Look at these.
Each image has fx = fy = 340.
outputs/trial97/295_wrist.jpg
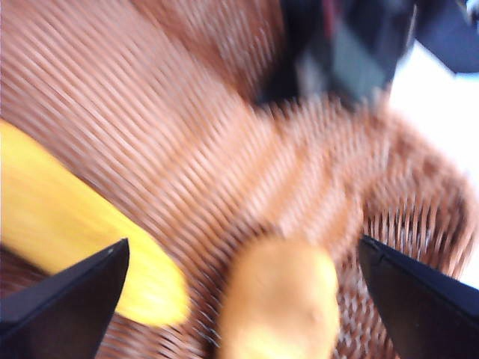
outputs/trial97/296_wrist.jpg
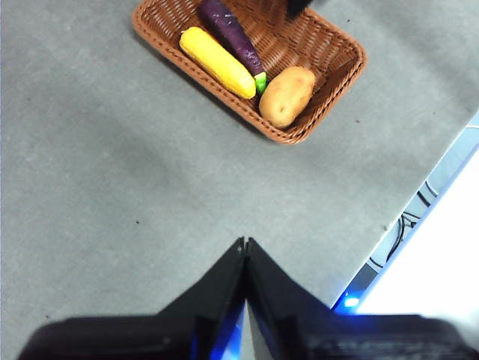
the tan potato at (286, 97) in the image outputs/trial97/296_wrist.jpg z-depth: 0.458 m
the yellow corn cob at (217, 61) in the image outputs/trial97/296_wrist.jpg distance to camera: 0.460 m
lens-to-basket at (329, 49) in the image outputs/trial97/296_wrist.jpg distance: 0.498 m
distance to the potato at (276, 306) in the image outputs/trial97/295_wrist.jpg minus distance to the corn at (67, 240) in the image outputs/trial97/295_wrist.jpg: 0.037 m
